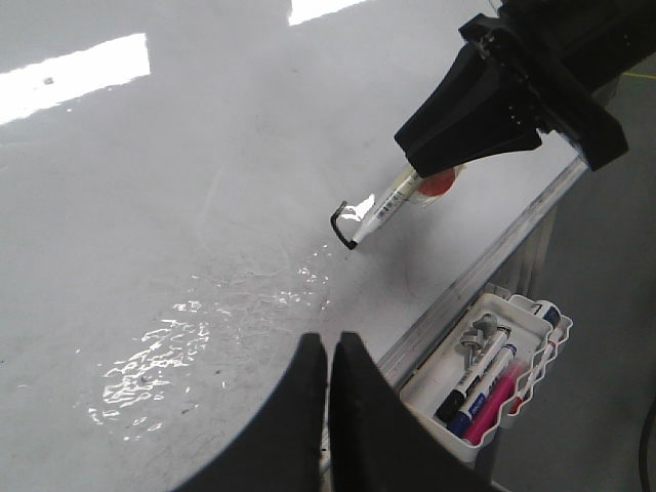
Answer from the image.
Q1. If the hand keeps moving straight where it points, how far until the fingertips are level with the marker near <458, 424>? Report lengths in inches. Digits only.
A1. 11.1

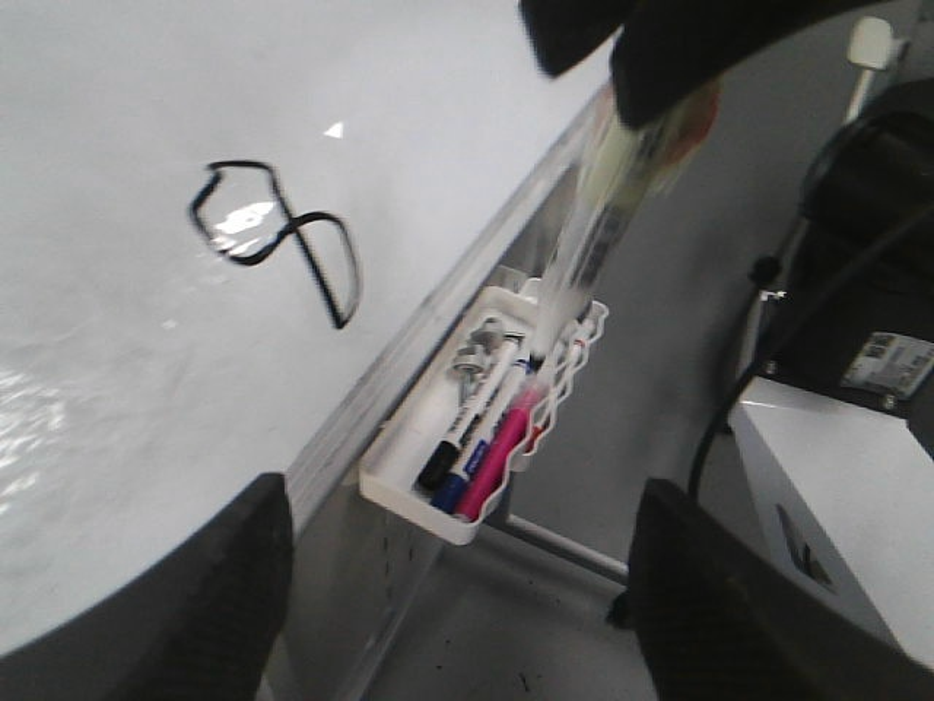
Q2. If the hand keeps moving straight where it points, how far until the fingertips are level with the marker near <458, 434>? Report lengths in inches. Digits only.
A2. 13.2

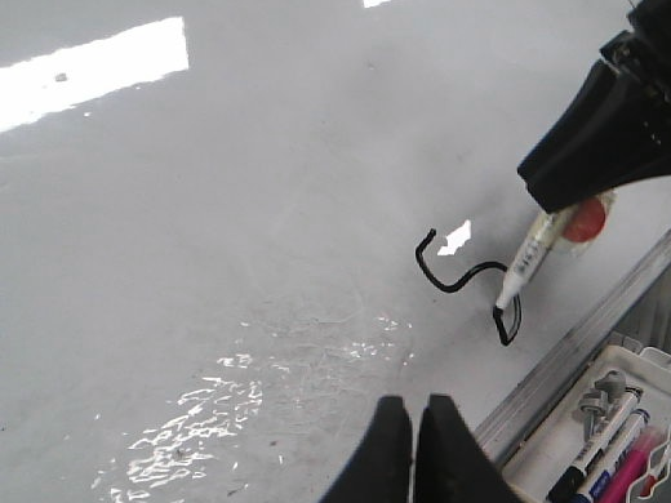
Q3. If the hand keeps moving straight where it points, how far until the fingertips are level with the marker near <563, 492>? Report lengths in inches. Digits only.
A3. 11.8

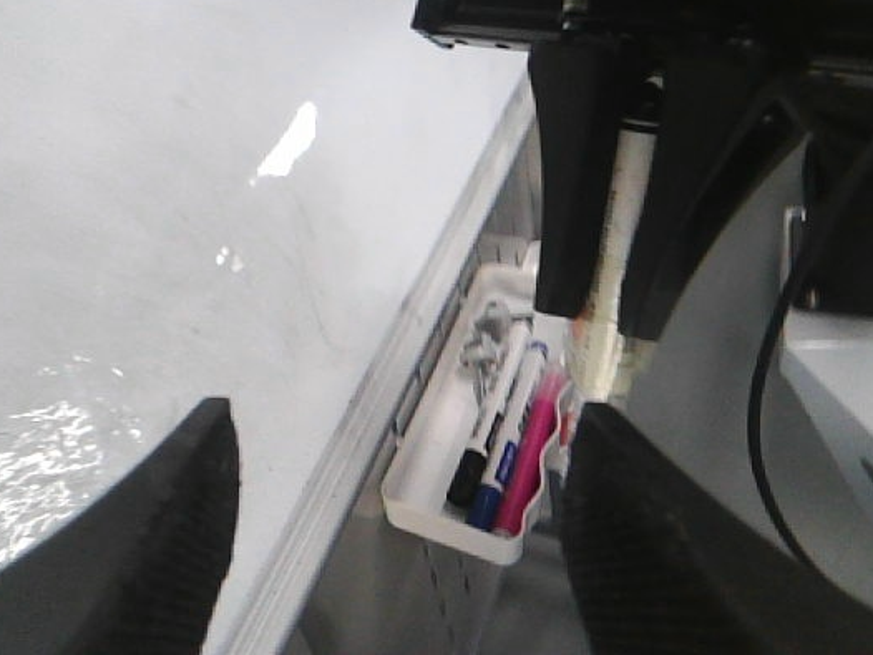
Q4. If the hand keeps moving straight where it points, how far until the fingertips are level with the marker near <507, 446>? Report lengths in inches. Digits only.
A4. 12.6

